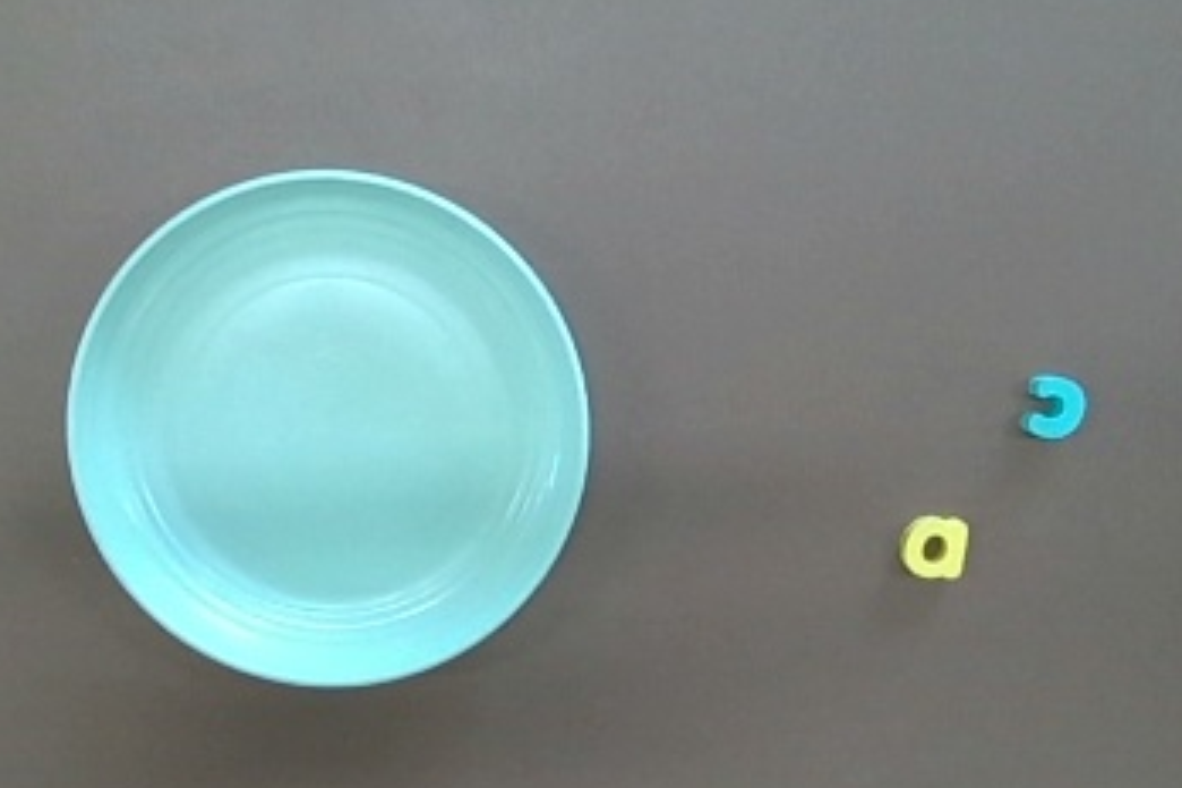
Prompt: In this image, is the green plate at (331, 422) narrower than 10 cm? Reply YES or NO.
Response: NO

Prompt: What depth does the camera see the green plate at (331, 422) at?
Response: Depth: 51.6 cm.

